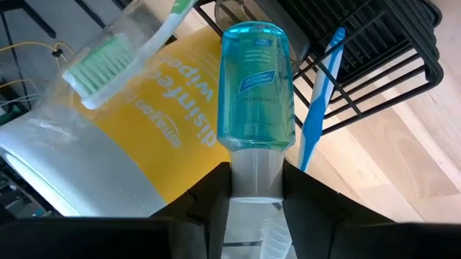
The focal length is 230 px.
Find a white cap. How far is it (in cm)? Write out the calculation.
Location: (256, 162)
Edge pixels: (232, 175), (281, 175)
Apparent size = 281 - 232 = 49 px
Actual size ≈ 2.0 cm
Distance from the camera = focal length * actual size / apparent size = 230 * 2.0 / 49 = 9.4 cm
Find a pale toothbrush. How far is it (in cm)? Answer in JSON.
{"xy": [312, 126], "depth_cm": 14.4}
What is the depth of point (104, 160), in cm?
10.3
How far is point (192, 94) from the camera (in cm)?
14.1
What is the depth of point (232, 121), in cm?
9.6
